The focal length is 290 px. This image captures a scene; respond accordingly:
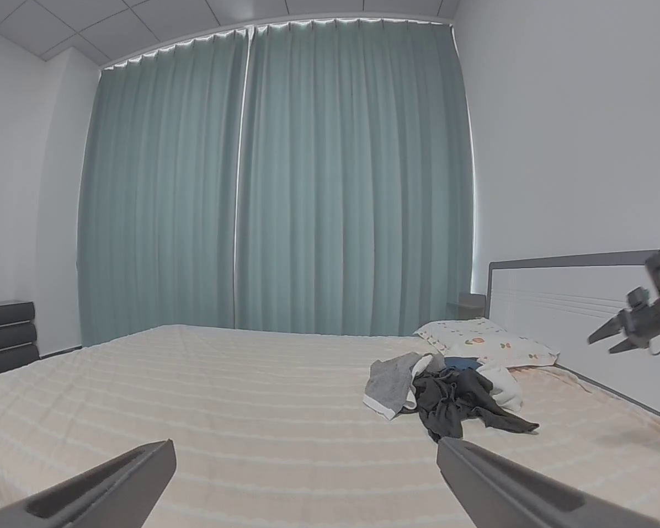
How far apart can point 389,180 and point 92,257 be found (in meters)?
2.607

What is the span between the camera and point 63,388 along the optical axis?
0.562 meters

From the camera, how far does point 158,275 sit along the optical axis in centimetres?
206.8

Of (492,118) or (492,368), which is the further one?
(492,118)

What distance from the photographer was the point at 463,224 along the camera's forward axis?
1.982 metres

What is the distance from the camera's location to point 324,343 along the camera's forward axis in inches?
55.52

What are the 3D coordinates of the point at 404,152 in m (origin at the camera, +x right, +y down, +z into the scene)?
(0.537, -0.813, 2.017)

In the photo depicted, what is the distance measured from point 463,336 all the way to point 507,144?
1.134 meters

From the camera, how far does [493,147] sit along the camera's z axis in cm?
164.4

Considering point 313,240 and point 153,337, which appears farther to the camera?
point 313,240

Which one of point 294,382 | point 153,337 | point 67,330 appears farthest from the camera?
point 67,330

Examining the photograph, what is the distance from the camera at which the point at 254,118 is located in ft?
6.785

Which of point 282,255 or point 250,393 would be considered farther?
point 282,255

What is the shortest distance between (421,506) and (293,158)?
209.4cm

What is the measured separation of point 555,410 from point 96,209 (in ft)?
10.634

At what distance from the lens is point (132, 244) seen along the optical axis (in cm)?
208.5

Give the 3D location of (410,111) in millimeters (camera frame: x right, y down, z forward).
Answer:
(605, -1143, 2022)

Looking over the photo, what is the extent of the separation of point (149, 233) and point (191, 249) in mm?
434

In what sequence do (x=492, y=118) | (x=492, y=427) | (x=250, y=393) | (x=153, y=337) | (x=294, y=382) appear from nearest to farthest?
(x=492, y=427)
(x=250, y=393)
(x=294, y=382)
(x=153, y=337)
(x=492, y=118)

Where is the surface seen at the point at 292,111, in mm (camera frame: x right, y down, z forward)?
(-262, -1159, 2057)

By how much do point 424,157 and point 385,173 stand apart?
12.45 inches

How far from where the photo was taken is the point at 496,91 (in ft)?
5.004

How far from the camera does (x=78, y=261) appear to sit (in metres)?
2.102
